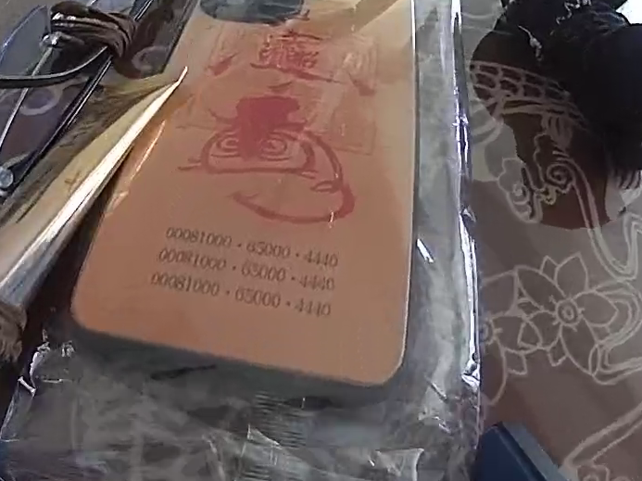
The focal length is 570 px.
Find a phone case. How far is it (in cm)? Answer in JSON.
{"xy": [254, 232], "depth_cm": 12.8}
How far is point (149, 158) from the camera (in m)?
0.141
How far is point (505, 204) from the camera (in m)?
0.154
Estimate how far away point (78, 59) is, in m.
0.170
